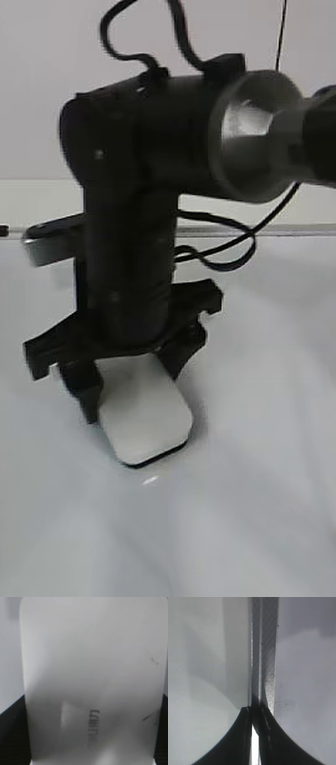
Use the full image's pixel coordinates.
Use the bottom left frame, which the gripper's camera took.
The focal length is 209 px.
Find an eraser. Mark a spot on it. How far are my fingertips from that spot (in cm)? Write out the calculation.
Where the fingertips would meet: at (92, 701), depth ~ 12.1 cm
Eraser: at (95, 674), depth ~ 8.7 cm
Forward = object depth - fingertip depth = 8.7 - 12.1 = -3.4 cm
Right of the fingertips ~ 0.2 cm
Down from the fingertips ~ -1.9 cm
Total distance = sqrt(forward**2 + right**2 + down**2) = sqrt((-3.4)**2 + 0.2**2 + (-1.9)**2) = 3.9 cm
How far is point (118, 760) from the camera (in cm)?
9.7
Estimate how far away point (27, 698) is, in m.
0.092
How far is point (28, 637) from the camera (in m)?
0.086
